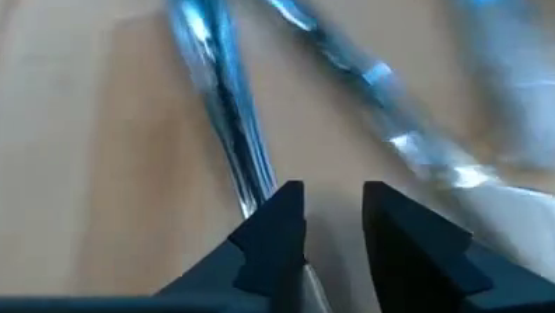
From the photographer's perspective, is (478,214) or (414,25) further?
(414,25)

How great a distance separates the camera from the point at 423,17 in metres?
0.133

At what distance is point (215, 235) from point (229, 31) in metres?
0.065

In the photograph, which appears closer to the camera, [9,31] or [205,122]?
[205,122]

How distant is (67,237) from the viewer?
124mm

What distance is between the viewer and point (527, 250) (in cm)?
10.0

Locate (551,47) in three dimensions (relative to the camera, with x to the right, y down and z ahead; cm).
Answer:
(7.5, -3.0, 12.0)

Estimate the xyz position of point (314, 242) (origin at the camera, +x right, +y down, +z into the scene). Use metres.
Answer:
(0.009, 0.020, 0.111)

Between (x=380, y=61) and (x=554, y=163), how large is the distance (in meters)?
0.052

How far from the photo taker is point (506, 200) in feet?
0.345

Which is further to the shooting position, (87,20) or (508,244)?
(87,20)

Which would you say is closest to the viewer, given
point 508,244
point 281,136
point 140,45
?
point 508,244

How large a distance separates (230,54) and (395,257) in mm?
83

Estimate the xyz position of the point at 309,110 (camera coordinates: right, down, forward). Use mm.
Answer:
(9, -13, 127)

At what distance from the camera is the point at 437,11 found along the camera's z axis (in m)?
0.132

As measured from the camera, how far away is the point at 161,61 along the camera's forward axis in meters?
0.144

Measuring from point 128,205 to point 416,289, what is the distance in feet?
0.265

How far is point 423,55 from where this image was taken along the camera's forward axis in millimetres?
127

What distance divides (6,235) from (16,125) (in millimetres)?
37

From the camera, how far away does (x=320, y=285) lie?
4.11 inches

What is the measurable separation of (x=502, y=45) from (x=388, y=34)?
0.104 feet

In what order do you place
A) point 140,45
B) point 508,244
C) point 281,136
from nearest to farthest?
point 508,244, point 281,136, point 140,45

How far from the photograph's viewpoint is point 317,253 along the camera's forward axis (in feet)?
0.358
